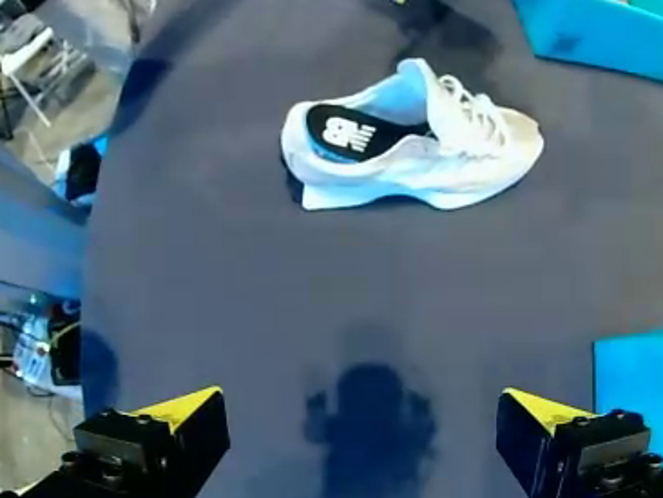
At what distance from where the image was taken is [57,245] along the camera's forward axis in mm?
681

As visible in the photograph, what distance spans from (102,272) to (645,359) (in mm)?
631

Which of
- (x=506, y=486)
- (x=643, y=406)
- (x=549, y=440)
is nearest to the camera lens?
(x=549, y=440)

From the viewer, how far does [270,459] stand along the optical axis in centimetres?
36.9

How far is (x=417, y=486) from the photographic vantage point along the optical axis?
34.5cm

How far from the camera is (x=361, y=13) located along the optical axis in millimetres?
501

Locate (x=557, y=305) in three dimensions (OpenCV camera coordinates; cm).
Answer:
(25.3, 6.3, 37.4)

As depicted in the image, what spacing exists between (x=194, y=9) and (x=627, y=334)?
0.824m

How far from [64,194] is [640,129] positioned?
1.396 meters

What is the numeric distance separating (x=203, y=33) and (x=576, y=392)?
0.732m

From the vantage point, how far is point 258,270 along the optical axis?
1.379 feet

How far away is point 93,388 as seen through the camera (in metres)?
0.407

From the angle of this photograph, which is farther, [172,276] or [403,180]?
[172,276]

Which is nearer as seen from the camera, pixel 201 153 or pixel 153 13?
pixel 201 153

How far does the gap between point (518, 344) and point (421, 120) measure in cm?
26.4

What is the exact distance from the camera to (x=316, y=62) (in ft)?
1.584

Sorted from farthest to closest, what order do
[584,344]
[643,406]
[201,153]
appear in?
[201,153] > [584,344] > [643,406]

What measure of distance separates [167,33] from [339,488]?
716mm

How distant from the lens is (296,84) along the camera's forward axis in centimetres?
47.6

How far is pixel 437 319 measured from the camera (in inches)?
15.22

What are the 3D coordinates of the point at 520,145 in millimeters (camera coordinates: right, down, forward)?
(200, -112, 362)

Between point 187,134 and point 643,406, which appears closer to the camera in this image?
point 643,406

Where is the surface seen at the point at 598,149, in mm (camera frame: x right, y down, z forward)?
(358, -139, 411)
